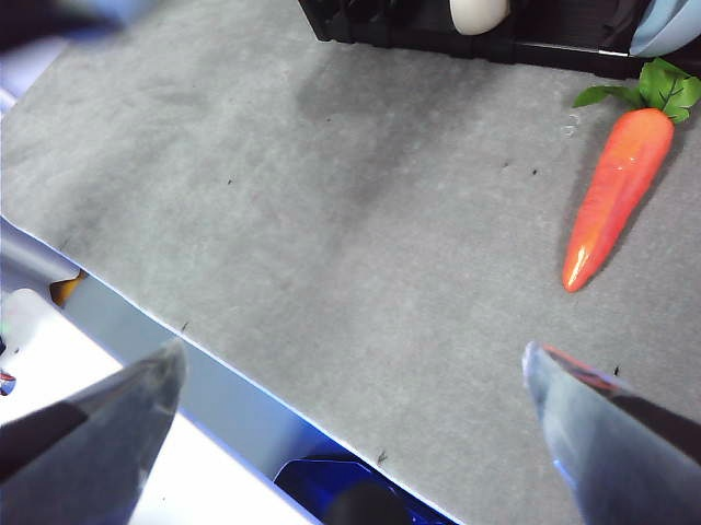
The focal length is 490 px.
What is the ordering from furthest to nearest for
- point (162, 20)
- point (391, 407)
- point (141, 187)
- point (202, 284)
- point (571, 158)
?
point (162, 20) > point (141, 187) > point (202, 284) > point (571, 158) > point (391, 407)

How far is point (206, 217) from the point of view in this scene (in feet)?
1.646

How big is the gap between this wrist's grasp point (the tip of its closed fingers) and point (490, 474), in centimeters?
22.4

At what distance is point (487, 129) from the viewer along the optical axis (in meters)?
0.431

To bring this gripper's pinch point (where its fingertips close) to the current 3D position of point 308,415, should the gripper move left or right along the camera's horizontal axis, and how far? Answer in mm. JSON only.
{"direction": "left", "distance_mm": 38}

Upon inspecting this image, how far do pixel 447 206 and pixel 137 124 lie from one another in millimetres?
426

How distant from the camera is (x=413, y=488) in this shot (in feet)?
1.060

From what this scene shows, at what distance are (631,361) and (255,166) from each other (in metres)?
0.377

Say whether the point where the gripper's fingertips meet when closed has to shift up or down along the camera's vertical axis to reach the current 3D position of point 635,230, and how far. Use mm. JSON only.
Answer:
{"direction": "up", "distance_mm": 47}

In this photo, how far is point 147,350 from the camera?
1.566 feet

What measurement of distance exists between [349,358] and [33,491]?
0.309 meters

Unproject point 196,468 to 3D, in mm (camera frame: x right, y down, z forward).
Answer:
(-123, 158, 376)

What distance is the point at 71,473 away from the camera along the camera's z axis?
0.085m

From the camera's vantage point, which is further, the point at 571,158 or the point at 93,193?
the point at 93,193

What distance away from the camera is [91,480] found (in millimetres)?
91

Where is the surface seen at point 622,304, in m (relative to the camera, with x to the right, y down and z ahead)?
(0.175, 0.029, 0.330)

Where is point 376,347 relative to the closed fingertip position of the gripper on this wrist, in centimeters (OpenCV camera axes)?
(1.3, 4.0, 24.2)

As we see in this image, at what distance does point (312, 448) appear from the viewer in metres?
1.145

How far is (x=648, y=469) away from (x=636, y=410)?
0.012 m

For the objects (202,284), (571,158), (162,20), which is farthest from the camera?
(162,20)

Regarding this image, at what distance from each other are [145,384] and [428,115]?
406 mm

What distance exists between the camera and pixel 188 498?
367mm

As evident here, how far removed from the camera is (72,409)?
9.1cm

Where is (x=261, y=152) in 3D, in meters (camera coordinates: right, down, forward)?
(-0.103, -0.114, 0.517)

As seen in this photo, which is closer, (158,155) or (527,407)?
(527,407)

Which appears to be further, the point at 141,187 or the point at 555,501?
the point at 141,187

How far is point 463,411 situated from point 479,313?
7.1 centimetres
